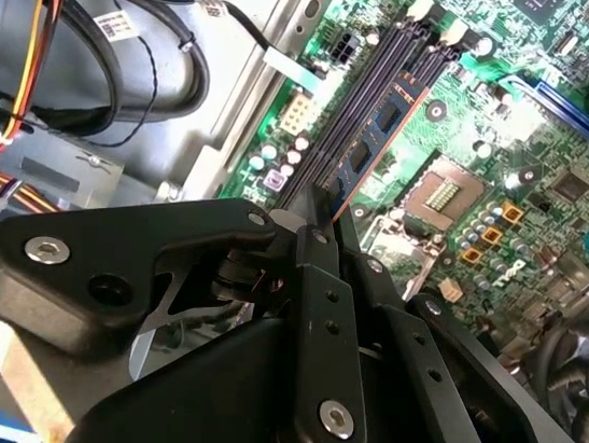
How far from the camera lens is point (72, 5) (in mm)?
187

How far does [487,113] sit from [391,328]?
189 mm

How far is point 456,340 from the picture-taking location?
10.4cm

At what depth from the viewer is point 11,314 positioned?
6.5 centimetres

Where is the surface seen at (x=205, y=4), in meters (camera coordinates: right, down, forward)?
(-0.041, -0.100, 0.197)

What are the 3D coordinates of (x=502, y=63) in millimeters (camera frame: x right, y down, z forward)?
(111, -84, 223)

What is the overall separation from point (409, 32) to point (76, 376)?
0.678 feet

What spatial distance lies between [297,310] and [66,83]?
21.9cm

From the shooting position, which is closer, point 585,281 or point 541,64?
point 541,64

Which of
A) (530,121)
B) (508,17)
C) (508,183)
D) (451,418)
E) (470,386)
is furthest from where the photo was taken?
(508,183)

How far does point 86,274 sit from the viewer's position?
6.9 cm

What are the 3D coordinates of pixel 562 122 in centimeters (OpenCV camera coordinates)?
(15.4, -5.7, 24.0)

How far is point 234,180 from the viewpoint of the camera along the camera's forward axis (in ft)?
0.839

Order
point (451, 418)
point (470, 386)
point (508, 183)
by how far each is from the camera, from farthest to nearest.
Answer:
1. point (508, 183)
2. point (470, 386)
3. point (451, 418)

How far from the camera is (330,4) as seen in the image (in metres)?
0.209

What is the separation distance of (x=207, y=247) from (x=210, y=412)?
0.040 meters

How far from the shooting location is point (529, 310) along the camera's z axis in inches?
12.09

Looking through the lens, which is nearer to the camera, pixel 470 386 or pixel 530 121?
pixel 470 386

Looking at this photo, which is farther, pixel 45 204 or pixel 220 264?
pixel 45 204

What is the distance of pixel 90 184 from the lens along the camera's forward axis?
0.686ft

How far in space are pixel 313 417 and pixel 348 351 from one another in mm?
18

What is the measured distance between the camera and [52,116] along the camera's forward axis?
0.220 meters

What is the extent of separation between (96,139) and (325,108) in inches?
5.39
